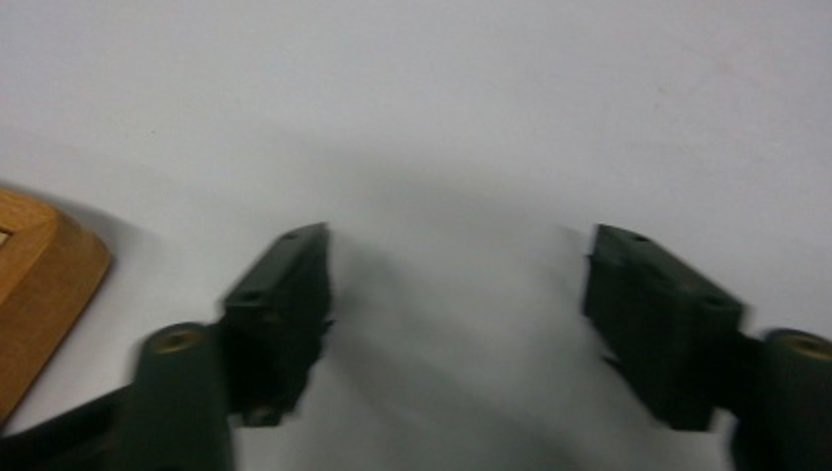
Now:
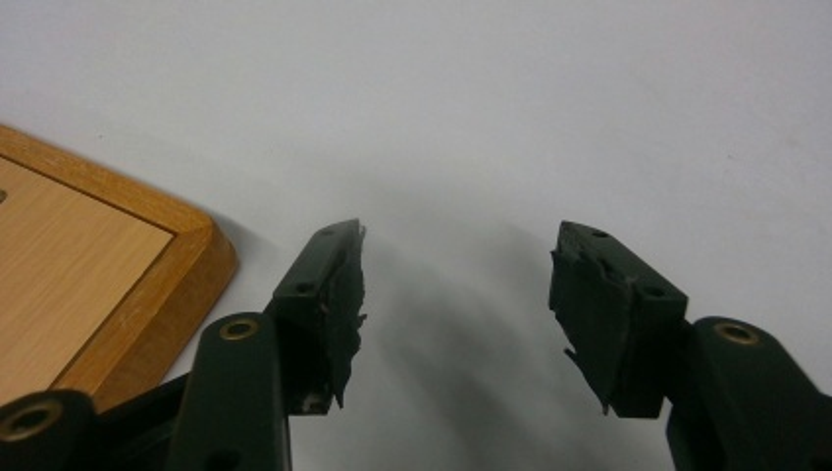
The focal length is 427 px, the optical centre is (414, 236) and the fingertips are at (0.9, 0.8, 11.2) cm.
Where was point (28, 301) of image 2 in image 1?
out of view
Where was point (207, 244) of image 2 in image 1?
[49, 241]
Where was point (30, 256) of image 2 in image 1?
out of view
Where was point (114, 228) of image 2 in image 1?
out of view
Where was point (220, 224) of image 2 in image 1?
[81, 218]
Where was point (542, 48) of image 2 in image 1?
out of view
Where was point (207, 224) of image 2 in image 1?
[50, 218]
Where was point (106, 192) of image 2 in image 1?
out of view
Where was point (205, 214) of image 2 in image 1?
[50, 208]
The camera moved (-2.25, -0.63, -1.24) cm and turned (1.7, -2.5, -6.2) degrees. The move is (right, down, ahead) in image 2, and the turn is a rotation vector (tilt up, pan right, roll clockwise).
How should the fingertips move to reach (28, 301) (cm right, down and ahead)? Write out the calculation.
Same point in image 1: out of view, so can't triangulate
Depth by eye ~ 12.1 cm
Right of the camera = (x - centre x) * depth / focal length = (28 - 414) * 12.1 / 427 = -10.9 cm
Down from the camera = (y - centre y) * depth / focal length = (301 - 236) * 12.1 / 427 = 1.8 cm
From the fingertips = (right, down, depth) - fingertips = (-10.9, 1.8, 12.1) - (0.9, 0.8, 11.2) = (-11.8, 1.0, 0.9) cm
Between the fingers? no
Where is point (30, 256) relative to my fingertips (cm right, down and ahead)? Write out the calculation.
Same point in image 1: out of view, so can't triangulate
Depth by eye ~ 12.7 cm
Right of the camera = (x - centre x) * depth / focal length = (30 - 414) * 12.7 / 427 = -11.4 cm
Down from the camera = (y - centre y) * depth / focal length = (256 - 236) * 12.7 / 427 = 0.6 cm
From the fingertips = (right, down, depth) - fingertips = (-11.4, 0.6, 12.7) - (0.9, 0.8, 11.2) = (-12.3, -0.2, 1.5) cm
Between the fingers? no
